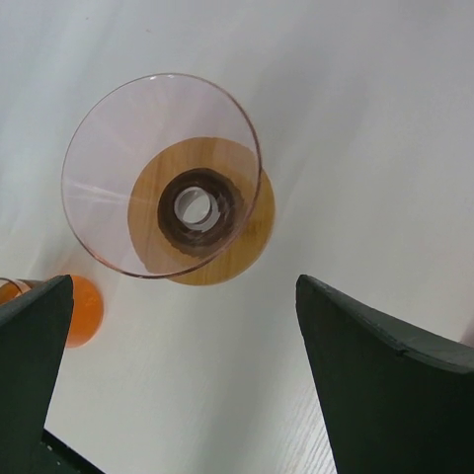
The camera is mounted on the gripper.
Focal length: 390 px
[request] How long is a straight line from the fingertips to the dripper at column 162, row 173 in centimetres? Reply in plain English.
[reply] I estimate 18.6 cm.
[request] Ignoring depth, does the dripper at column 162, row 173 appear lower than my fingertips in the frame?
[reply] No.
